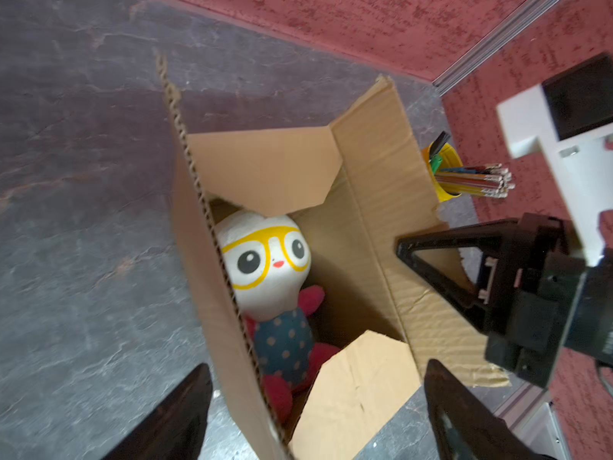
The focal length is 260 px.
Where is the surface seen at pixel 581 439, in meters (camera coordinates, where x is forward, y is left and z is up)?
(0.542, -0.604, -0.428)

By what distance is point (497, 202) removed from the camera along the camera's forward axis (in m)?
0.64

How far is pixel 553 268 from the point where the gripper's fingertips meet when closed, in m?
0.12

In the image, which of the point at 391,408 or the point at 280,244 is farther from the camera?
the point at 280,244

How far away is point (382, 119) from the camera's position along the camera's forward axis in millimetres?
205

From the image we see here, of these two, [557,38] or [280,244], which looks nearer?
[280,244]

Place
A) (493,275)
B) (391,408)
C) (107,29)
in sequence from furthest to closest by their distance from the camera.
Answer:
(107,29)
(391,408)
(493,275)

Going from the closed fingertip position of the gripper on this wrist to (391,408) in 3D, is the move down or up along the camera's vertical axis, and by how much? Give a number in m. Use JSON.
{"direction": "down", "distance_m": 0.081}

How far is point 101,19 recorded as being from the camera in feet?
1.09

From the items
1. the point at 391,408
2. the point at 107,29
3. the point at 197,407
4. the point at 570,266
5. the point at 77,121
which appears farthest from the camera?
the point at 107,29

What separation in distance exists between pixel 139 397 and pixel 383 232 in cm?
27.8

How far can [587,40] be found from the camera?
1.570 ft

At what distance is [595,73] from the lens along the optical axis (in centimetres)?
11.2

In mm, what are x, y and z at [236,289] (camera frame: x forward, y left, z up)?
(245, 64, -51)

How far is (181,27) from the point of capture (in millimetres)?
382

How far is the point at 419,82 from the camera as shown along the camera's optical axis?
653 mm

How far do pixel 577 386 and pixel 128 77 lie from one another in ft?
3.20

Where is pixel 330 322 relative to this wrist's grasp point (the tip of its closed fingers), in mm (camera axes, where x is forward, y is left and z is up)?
(216, -25, -53)

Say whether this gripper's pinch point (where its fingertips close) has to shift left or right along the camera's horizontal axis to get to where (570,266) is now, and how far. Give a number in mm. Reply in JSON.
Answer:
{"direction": "right", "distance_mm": 113}

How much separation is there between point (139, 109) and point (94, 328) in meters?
0.24

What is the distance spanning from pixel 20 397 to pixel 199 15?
47.5 centimetres

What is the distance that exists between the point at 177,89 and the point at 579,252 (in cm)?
43.1

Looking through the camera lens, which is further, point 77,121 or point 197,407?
point 77,121

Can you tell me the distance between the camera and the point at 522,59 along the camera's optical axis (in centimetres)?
56.9

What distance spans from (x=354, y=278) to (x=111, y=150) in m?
0.30

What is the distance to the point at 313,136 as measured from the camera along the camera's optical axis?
22.5cm

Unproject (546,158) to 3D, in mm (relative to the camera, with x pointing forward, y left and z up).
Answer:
(127, -124, 34)
